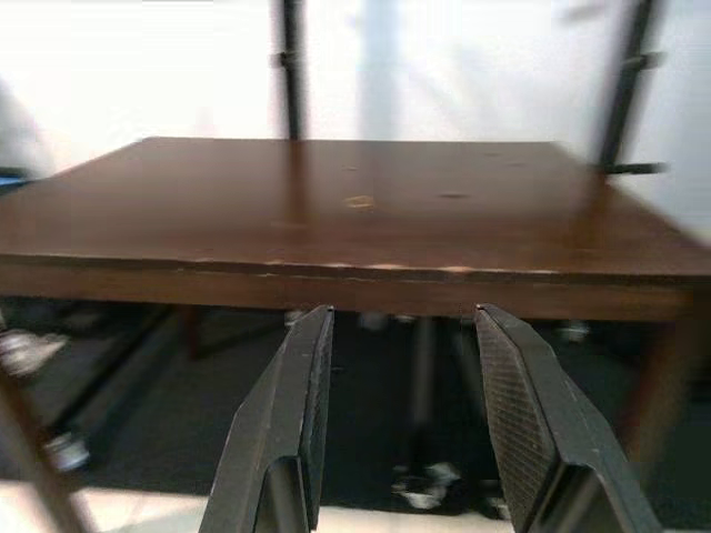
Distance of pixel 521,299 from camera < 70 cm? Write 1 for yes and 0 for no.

1

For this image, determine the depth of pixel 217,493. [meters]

0.063 m

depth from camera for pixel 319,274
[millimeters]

437 mm

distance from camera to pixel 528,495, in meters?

0.074 m

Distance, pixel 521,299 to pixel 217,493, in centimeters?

40.8 cm

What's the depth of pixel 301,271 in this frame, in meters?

0.437 m

